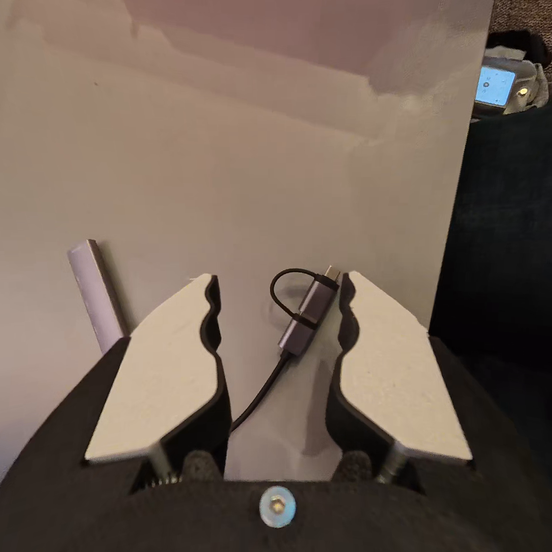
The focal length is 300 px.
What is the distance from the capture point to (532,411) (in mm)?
195

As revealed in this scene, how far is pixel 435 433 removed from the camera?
61 mm

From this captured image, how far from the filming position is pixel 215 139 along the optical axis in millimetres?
206

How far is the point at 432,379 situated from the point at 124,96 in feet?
0.83

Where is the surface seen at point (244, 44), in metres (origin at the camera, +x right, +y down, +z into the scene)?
(-0.020, -0.149, 0.209)

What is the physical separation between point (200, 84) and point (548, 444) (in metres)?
0.33

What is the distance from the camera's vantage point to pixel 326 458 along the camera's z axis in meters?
0.17

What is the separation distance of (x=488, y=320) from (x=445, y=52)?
0.598ft

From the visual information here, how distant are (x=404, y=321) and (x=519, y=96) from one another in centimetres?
63.4

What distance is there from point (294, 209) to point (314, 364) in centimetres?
9.8

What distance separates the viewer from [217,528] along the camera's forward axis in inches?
1.71

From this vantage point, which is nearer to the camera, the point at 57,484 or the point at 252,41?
the point at 57,484

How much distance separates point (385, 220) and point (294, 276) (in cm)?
6.5

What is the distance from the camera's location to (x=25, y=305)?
8.52 inches

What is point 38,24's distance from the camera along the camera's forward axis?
9.33 inches

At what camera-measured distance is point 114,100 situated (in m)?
0.22

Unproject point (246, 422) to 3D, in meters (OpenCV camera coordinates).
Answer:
(-0.018, 0.094, 0.183)

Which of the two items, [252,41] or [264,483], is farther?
[252,41]

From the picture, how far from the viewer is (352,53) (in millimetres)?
197

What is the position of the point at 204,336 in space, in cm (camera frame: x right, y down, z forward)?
(-2.1, 1.9, 9.0)
